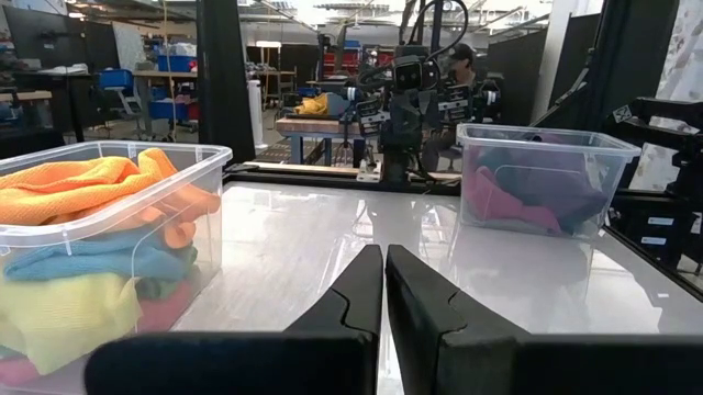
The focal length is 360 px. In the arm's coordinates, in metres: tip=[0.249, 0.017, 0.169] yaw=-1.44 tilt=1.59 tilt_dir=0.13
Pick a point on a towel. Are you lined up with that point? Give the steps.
Towel: pixel (130, 252)
Going straight down, the gripper lands: below the picture
Offset right in the picture ≈ -0.191 m
Offset up in the picture ≈ 0.161 m
Picture right, in the arm's axes = (cos(yaw), sin(yaw)) = (cos(-1.44), sin(-1.44)) = (0.130, -0.991)
Picture up, in the arm's axes = (-sin(yaw), cos(yaw)) = (0.991, 0.130)
Move = offset right * picture right + offset up * picture up = -0.191 * (0.130, -0.991) + 0.161 * (0.991, 0.130) = (0.135, 0.210) m
New position = tip + move = (0.249, 0.017) + (0.135, 0.210) = (0.384, 0.227) m
Distance to move = sqrt(0.135^2 + 0.210^2) = 0.250 m
Lined up (within 0.02 m)? 0.250 >= 0.02, so no
